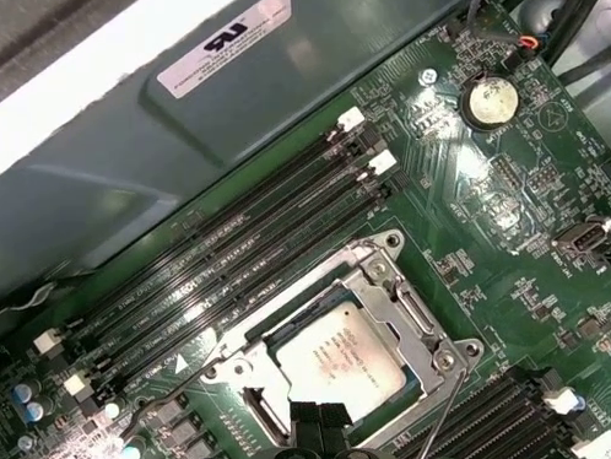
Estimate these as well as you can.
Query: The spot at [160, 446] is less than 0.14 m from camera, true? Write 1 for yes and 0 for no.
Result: 0
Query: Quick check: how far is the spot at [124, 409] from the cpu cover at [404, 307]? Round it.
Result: Approx. 0.12 m
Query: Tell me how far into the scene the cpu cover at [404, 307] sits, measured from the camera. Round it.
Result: Approx. 0.20 m
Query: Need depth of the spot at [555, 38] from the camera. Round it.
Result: Approx. 0.21 m
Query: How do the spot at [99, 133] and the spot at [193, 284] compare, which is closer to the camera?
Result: The spot at [99, 133]
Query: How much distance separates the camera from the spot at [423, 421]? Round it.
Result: Approx. 0.21 m
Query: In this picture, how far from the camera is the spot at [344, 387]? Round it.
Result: Approx. 0.20 m
